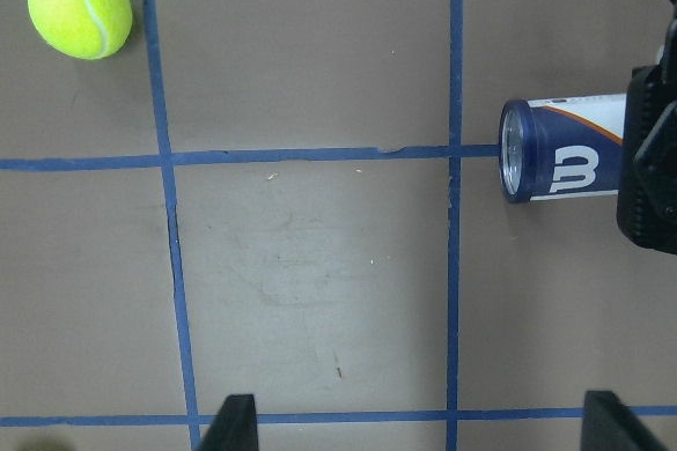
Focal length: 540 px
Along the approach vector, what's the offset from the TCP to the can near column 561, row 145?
0.233 meters.
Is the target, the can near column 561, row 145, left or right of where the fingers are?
Right.
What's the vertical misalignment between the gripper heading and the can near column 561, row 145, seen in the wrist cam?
Up 0.079 meters.
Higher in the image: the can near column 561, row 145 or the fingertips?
The can near column 561, row 145.
